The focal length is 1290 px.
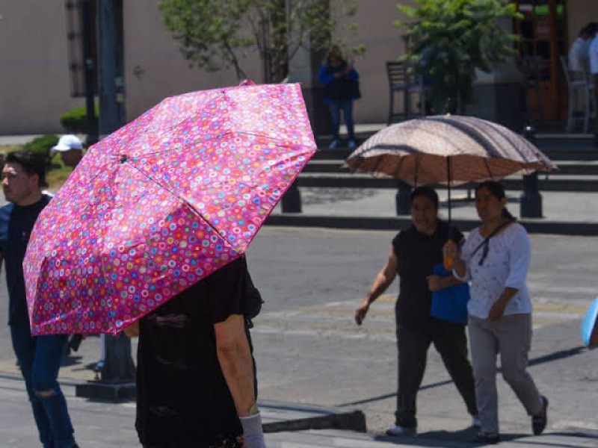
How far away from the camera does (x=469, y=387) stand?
7.96 m

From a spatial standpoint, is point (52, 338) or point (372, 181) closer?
point (52, 338)

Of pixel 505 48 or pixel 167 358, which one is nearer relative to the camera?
pixel 167 358

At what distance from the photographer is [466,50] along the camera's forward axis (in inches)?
773

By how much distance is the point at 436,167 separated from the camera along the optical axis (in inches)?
348

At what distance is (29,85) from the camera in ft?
123

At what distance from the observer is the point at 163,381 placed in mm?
4414

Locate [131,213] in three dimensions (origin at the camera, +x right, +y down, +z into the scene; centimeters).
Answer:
(-54, -3, 415)

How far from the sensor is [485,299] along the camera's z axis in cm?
757

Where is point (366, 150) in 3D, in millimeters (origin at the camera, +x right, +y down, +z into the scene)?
(424, -461, 8070)

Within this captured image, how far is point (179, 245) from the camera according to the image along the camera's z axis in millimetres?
4051

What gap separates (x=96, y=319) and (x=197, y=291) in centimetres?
36

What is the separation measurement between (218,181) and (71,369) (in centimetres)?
642

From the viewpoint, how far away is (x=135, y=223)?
13.5 feet

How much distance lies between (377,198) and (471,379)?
1324 centimetres

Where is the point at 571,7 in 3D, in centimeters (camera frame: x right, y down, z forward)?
(554, -440, 2617)

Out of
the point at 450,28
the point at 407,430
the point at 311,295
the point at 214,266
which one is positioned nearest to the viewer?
the point at 214,266

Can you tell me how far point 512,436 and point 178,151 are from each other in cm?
416

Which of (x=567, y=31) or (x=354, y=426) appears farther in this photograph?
(x=567, y=31)

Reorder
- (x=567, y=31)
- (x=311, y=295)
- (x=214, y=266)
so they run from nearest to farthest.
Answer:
(x=214, y=266)
(x=311, y=295)
(x=567, y=31)

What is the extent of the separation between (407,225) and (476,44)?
341cm

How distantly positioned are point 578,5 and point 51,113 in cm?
1699

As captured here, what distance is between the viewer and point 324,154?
2436 cm
